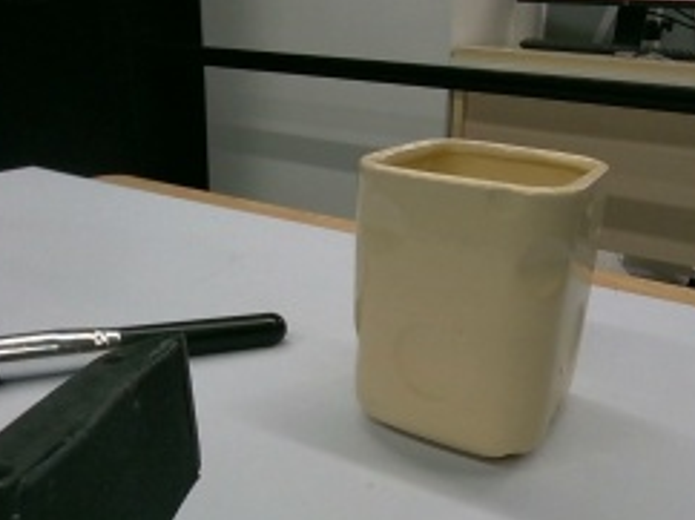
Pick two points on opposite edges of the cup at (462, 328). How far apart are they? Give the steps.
True size ≈ 13.1 cm
Opposite edges: (447, 447), (487, 142)
Apparent size = √((487 - 447)² + (447 - 142)²) = 308 px
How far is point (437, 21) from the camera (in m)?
1.384
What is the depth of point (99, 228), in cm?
48.4
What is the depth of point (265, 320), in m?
0.317
